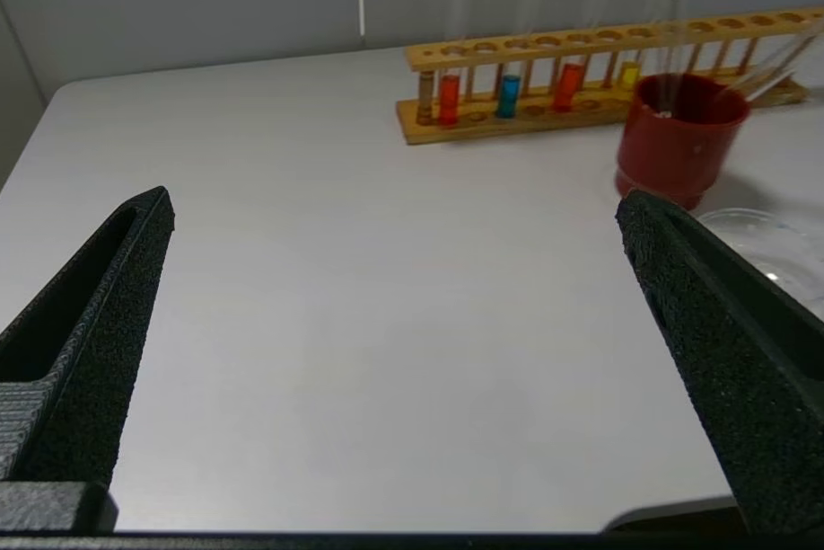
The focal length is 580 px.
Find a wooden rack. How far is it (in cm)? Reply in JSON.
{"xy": [735, 31], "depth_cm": 52.1}
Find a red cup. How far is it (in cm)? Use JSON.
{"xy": [675, 146], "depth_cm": 43.0}
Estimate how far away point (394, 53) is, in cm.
67.9
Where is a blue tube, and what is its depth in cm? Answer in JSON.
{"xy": [512, 81], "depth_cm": 53.6}
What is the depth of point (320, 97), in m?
0.62
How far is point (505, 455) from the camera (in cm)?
33.0
